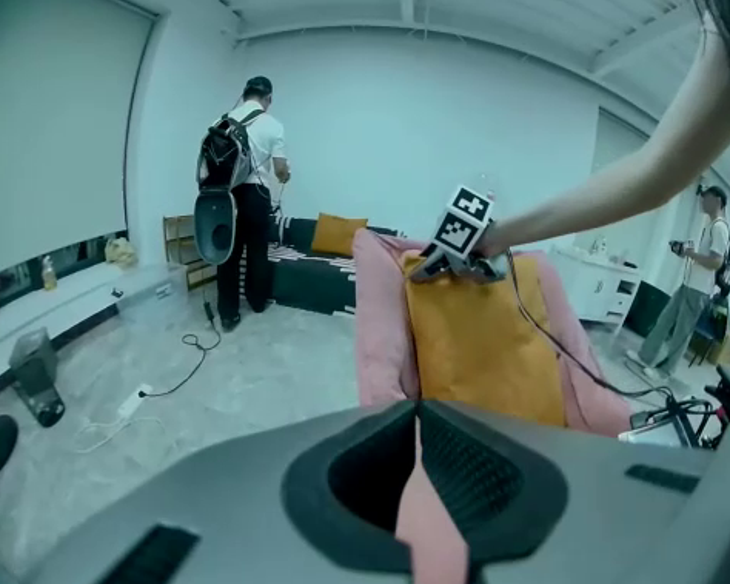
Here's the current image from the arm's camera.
Query: Compute the depth of the spot at pixel (311,168) in camera coordinates. Reply in plain English.
Result: 2.14 m from the camera.
Query: Compute the depth of the spot at pixel (488,353) in camera coordinates. Reply in plain English.
Result: 0.40 m from the camera.
Query: Compute the depth of the spot at pixel (599,295) in camera coordinates. Reply in plain English.
Result: 1.55 m from the camera.
Query: Compute the depth of the spot at pixel (401,347) in camera coordinates. Reply in plain English.
Result: 0.41 m from the camera.
Query: Compute the depth of the spot at pixel (428,339) in camera coordinates. Reply in plain English.
Result: 0.41 m from the camera.
Query: Compute the depth of the spot at pixel (407,100) in camera coordinates. Reply in plain English.
Result: 1.74 m from the camera.
